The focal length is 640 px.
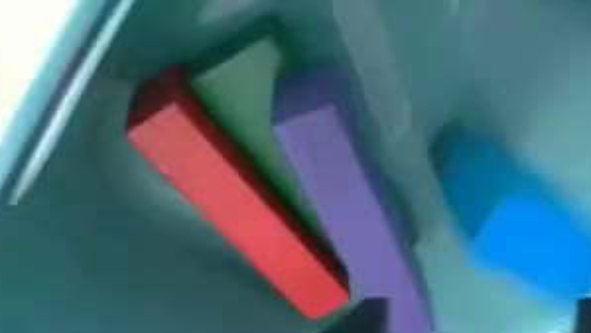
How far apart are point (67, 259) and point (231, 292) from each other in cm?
5.2

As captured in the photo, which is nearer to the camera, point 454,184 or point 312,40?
point 312,40

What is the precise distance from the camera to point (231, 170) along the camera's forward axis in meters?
0.160

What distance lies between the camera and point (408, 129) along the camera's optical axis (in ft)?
0.600

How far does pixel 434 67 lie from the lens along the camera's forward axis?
172mm

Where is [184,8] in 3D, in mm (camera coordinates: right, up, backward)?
(-25, 37, -161)

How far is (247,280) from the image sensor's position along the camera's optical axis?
0.663ft

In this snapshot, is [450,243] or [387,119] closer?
[387,119]

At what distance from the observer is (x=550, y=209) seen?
0.596 ft

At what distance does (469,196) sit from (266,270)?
63 millimetres

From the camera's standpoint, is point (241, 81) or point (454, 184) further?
point (454, 184)

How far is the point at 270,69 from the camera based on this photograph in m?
0.161

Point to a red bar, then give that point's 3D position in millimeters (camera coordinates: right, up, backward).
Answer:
(235, 196), at (-14, -8, -164)

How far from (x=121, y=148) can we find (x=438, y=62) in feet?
0.283

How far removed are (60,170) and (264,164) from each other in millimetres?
47

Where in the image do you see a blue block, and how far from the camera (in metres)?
[521, 223], 0.181 metres

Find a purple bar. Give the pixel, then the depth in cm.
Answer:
[353,196], 15.5 cm

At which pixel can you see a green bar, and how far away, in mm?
[251, 83], 162 mm

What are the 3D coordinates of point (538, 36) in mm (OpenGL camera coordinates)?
(65, 35, -167)

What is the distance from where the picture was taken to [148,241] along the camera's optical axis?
187mm

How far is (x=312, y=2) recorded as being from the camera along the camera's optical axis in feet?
0.532
